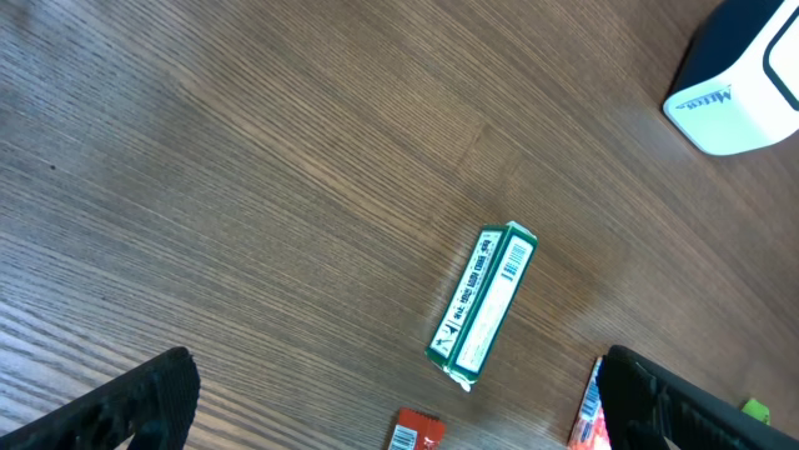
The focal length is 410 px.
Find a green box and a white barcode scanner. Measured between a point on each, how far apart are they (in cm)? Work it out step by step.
Green box: pixel (462, 343), depth ~ 23.6 cm
White barcode scanner: pixel (730, 105), depth ~ 30.7 cm
Offset in the image plane ~ 27.0 cm
Depth offset = 30.7 - 23.6 = 7.1 cm
Total distance = sqrt(offset in the image plane**2 + depth offset**2) = sqrt(27.0**2 + 7.1**2) = 27.9 cm
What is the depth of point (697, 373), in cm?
37.0
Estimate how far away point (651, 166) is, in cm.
34.1
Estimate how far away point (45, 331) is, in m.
0.188
